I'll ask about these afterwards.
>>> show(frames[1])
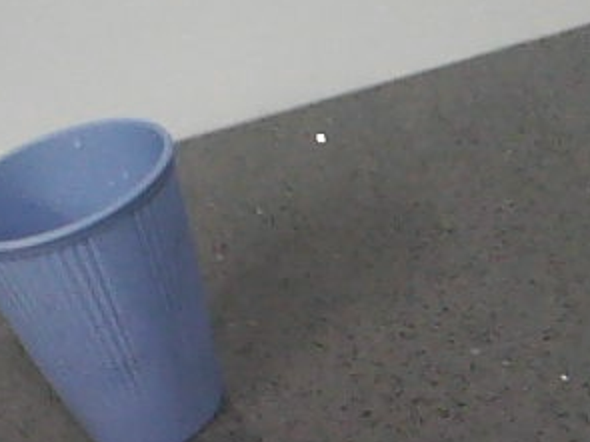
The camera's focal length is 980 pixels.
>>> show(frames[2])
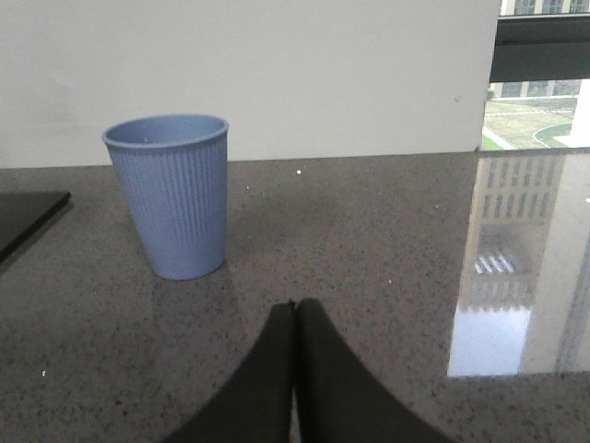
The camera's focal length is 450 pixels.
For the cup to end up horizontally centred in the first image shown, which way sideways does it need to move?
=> right
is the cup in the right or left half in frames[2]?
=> left
